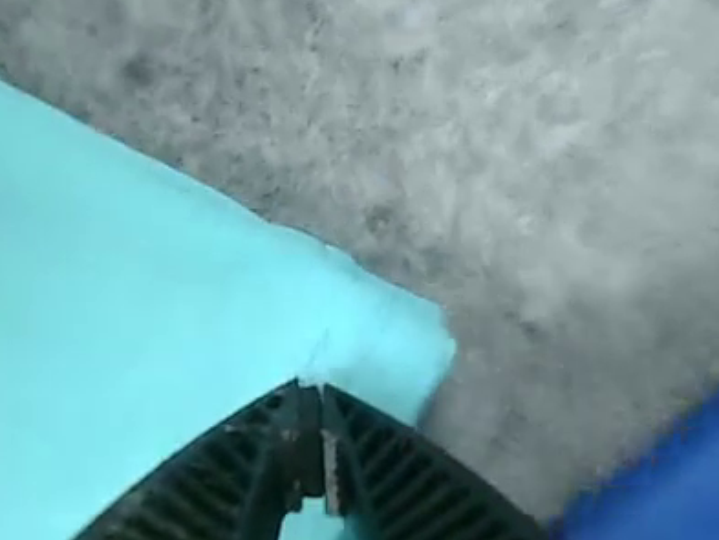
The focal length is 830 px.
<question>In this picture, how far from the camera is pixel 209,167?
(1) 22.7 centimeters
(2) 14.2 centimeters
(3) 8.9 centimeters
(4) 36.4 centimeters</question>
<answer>(2)</answer>
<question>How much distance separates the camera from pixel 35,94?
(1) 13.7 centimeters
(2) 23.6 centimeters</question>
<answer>(1)</answer>
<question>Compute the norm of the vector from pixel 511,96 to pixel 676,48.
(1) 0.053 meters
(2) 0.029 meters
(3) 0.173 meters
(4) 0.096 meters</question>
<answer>(2)</answer>
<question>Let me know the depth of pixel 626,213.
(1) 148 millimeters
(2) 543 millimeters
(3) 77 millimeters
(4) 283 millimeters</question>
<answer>(1)</answer>
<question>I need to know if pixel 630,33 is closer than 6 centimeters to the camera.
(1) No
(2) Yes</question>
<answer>(1)</answer>
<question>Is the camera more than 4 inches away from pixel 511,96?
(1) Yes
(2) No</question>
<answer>(1)</answer>
